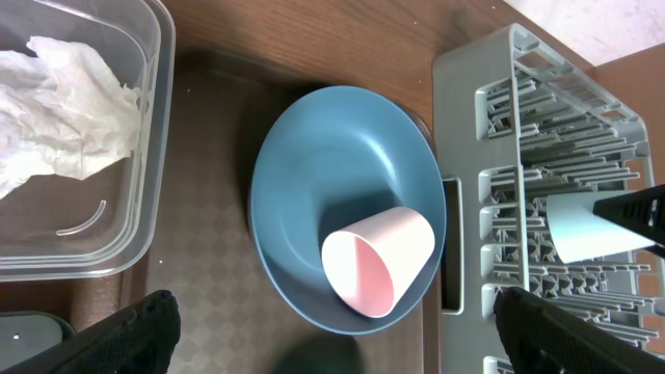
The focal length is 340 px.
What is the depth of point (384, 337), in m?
0.34
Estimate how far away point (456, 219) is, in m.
0.38
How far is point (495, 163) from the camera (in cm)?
35.2
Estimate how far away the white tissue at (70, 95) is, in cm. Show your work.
Actual size: about 6.6 cm
Opposite edges: (70, 43), (70, 177)
Size in the image = 177 - 43 = 134 px
Distance from the camera = focal length * actual size / size in the image = 340 * 6.6 / 134 = 16.7 cm
